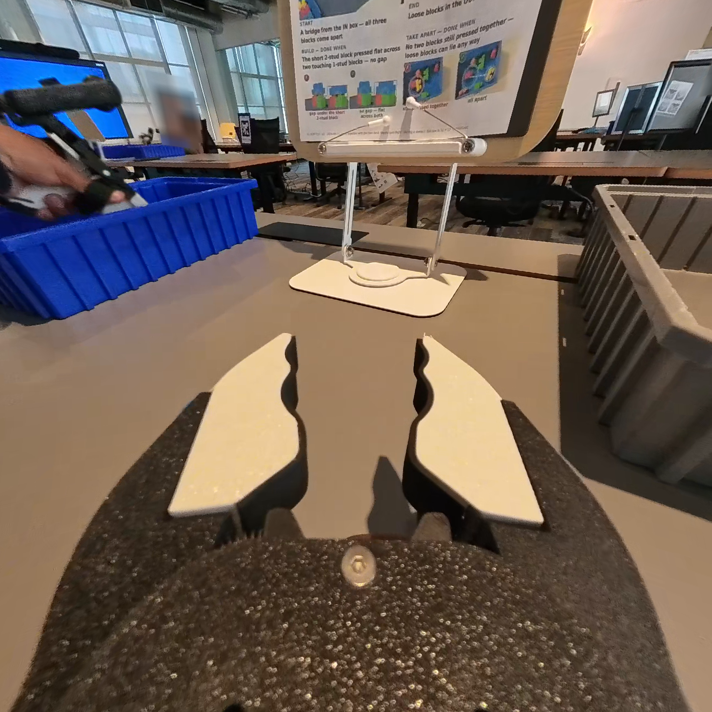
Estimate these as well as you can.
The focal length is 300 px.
Q: Find the distance between the spot at pixel x=25, y=251 and the camera. (Unit: cm)
A: 32.9 centimeters
Q: whats closer to the camera the spot at pixel x=467, y=646 or the spot at pixel x=77, y=322
A: The spot at pixel x=467, y=646
Q: Assess if the spot at pixel x=647, y=54 is at a larger distance from the camera than the spot at pixel x=297, y=86.
A: Yes
